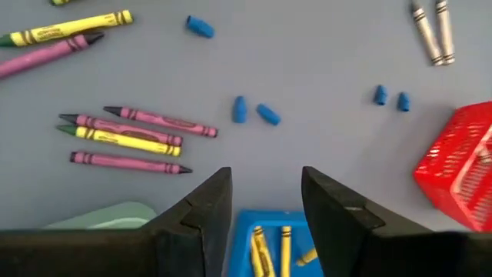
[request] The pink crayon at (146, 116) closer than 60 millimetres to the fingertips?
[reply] no
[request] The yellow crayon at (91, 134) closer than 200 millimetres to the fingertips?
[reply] yes
